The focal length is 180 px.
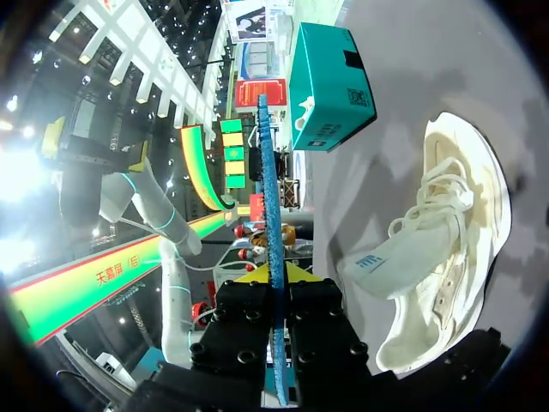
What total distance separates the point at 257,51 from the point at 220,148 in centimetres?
472.9

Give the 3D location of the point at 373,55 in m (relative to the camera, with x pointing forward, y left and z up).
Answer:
(0.263, -0.206, 0.307)

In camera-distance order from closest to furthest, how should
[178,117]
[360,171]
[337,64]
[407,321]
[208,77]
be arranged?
[407,321] < [337,64] < [360,171] < [178,117] < [208,77]

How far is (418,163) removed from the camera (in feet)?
0.71

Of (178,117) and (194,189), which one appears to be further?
(194,189)

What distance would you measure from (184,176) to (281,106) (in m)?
4.96

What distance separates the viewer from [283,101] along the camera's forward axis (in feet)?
21.55

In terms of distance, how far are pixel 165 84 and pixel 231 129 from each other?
3.57 m

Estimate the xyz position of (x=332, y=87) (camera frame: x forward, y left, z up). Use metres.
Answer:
(0.313, -0.111, 0.224)

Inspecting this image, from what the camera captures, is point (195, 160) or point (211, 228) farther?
point (211, 228)

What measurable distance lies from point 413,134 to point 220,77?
9.70m

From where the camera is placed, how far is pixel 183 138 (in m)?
6.57

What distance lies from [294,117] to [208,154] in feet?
25.13

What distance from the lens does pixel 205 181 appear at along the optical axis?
7.29m

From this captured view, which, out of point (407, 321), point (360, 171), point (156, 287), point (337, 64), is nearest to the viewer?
point (407, 321)

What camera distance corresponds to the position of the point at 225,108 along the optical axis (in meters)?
7.58

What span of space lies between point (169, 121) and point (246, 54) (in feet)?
14.42

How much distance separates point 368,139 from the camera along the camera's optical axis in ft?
1.21

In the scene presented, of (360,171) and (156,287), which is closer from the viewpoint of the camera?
(360,171)

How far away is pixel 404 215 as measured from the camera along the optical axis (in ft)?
0.85

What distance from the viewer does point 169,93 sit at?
5.28 metres

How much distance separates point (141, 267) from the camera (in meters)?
4.10

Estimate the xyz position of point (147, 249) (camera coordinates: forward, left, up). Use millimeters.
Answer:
(4449, 4107, -1635)
